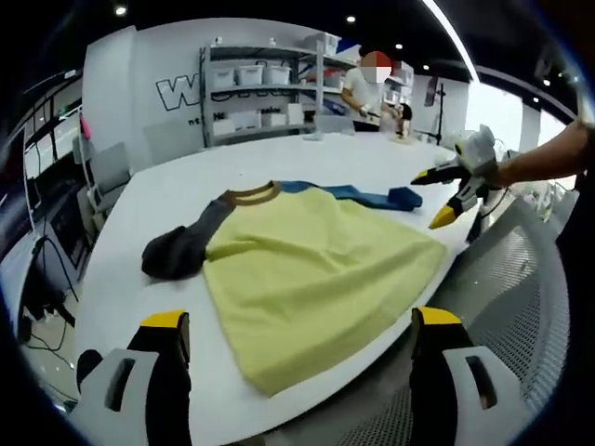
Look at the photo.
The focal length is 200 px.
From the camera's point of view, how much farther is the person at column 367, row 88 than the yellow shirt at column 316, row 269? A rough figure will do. Just about 1190 mm.
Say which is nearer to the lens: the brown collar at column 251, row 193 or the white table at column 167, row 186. Closer: the brown collar
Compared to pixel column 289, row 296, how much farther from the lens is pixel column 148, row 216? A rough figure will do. 171 mm farther.
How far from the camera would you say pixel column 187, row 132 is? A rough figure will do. Depth: 1299 mm.
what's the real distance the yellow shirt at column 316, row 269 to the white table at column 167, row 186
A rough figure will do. Around 596 mm.
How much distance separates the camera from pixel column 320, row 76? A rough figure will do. Close to 2118 mm.
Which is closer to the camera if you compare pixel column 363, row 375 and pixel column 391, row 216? The closer one is pixel column 363, row 375.
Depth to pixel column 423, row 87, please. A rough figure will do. 3655 mm or so.
